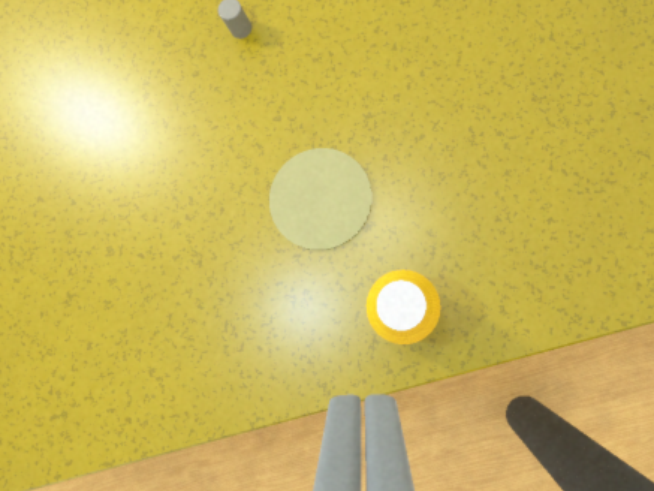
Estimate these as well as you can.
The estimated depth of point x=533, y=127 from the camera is 16 in.
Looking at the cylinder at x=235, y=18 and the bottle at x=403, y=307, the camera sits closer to the bottle.
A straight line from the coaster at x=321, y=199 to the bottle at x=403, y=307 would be 7 in long.
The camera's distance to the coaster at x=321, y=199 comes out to 17 in.
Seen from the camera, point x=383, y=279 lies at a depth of 13 in.
